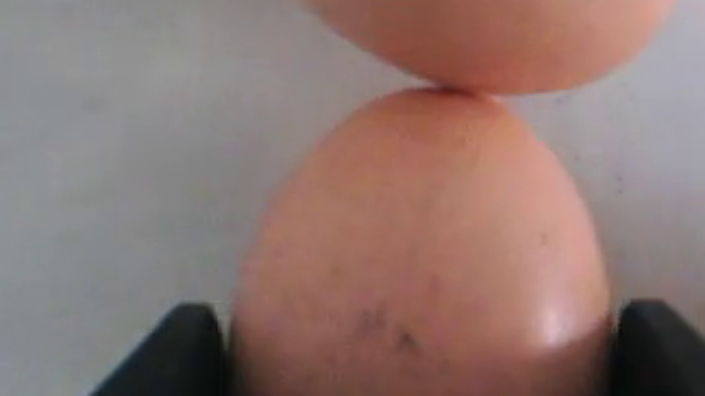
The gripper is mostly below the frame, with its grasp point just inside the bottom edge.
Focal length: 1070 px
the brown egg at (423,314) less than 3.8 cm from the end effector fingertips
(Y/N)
Y
